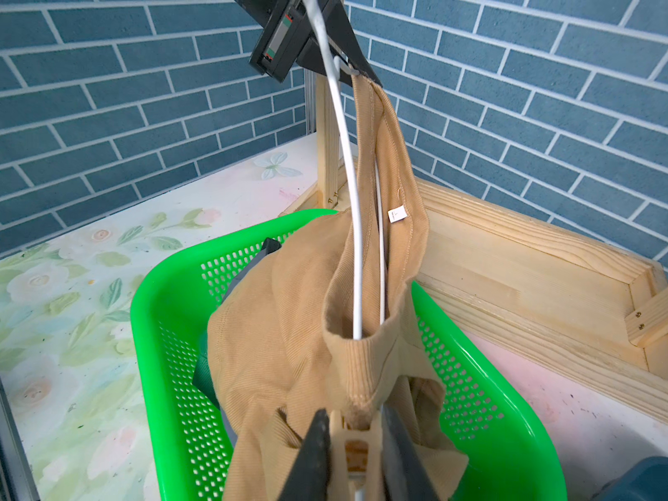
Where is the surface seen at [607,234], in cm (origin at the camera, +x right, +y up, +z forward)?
(46.9, 2.6, 45.5)

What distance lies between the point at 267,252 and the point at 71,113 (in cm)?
40.4

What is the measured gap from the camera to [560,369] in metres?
0.34

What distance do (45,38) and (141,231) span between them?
10.21 inches

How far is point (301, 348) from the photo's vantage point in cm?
22.5

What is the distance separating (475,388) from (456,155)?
46.4 centimetres

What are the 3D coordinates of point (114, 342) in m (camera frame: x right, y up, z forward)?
(-0.270, -0.106, 0.359)

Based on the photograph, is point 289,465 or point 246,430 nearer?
point 289,465

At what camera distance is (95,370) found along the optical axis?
33.6 centimetres

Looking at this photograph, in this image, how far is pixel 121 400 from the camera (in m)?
0.32

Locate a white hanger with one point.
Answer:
[354,217]

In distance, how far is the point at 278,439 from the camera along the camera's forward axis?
0.19 m

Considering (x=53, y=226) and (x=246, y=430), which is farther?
(x=53, y=226)

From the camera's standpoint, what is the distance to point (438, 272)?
45.4cm

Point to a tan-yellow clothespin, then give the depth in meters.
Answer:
[354, 450], 0.085 meters

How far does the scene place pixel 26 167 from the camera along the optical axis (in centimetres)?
46.2

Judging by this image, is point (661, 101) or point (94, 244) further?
point (94, 244)

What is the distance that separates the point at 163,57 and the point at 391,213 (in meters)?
0.52

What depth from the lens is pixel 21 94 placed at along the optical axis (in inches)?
16.68
